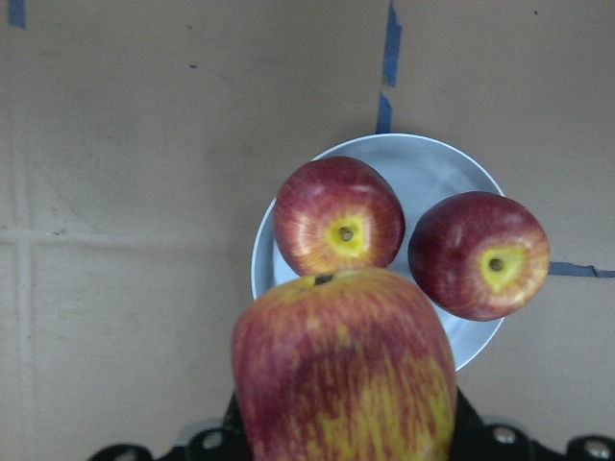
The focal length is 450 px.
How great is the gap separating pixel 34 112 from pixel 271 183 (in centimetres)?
15.8

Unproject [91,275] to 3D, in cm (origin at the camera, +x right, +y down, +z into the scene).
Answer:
(-15.0, 3.0, 30.7)

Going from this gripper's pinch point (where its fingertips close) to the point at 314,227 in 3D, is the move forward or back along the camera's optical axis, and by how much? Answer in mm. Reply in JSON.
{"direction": "forward", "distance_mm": 78}

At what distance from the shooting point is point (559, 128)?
31.0cm

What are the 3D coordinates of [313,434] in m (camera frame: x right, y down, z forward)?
(0.001, 0.052, 0.113)

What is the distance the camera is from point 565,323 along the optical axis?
0.341 m

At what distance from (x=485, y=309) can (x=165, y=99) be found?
236 mm

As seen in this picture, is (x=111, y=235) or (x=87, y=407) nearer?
(x=111, y=235)

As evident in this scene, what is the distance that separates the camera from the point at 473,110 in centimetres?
30.3

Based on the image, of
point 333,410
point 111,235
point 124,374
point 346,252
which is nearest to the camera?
point 333,410

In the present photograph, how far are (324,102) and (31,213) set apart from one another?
209mm

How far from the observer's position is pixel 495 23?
29.3cm

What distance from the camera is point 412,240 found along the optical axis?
0.927ft

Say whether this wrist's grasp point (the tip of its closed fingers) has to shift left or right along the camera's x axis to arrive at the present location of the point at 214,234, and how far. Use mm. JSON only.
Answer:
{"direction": "left", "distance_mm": 77}

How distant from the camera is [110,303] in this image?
31.2 cm

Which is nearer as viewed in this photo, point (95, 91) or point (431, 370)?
point (431, 370)

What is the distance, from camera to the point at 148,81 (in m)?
0.285

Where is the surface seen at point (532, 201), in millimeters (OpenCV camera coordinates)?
(160, -22, 319)

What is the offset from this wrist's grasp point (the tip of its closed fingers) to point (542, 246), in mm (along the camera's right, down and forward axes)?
(120, -50, 92)

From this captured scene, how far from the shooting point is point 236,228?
30.8 centimetres

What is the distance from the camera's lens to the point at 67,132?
288 mm

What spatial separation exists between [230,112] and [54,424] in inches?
10.27

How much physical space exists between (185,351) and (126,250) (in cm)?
8.4

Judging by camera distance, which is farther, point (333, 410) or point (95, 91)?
point (95, 91)

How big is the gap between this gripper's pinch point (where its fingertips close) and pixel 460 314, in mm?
127

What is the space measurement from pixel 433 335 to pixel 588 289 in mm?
269

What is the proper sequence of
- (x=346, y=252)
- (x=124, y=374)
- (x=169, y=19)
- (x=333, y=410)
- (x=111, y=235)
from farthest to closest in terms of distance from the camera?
1. (x=124, y=374)
2. (x=111, y=235)
3. (x=169, y=19)
4. (x=346, y=252)
5. (x=333, y=410)
